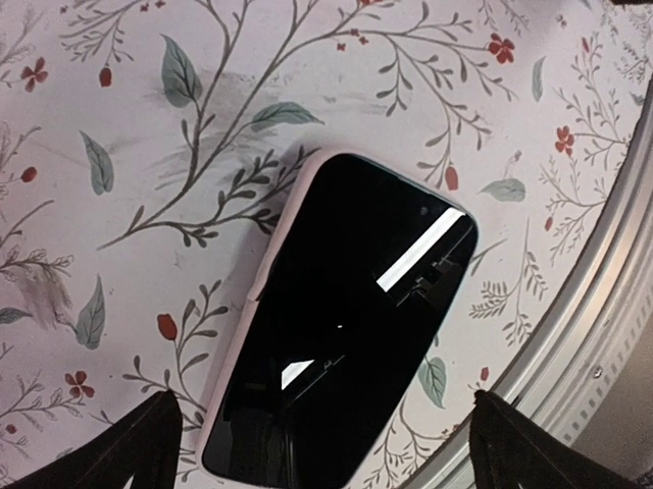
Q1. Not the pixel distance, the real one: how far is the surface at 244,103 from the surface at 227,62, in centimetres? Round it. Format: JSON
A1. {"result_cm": 2}

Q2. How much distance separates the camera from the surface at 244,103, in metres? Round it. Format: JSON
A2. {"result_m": 0.12}

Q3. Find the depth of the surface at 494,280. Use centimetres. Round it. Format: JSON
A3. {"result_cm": 16}

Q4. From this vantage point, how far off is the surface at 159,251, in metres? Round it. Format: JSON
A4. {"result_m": 0.12}

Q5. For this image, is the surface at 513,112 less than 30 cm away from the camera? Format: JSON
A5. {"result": true}

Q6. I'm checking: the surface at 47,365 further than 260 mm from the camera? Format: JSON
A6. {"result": false}

